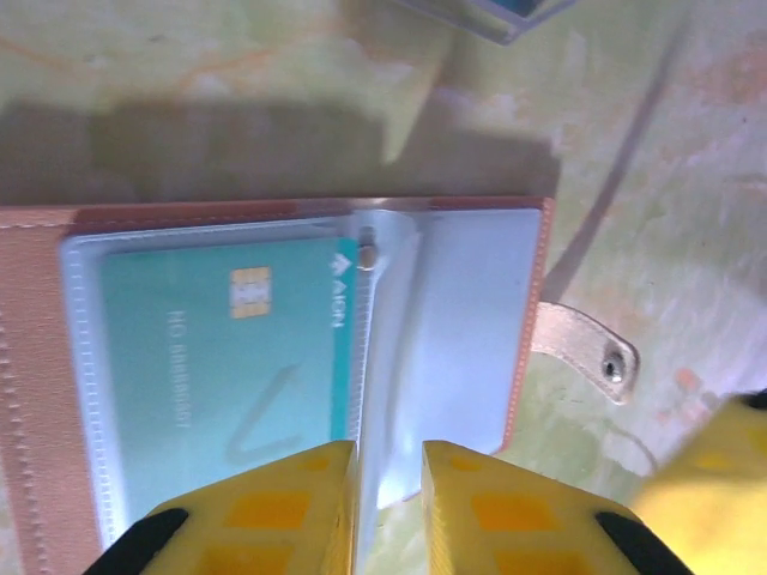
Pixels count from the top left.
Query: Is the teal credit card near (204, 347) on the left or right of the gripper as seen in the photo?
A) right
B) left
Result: B
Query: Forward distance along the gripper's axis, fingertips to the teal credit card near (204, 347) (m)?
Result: 0.008 m
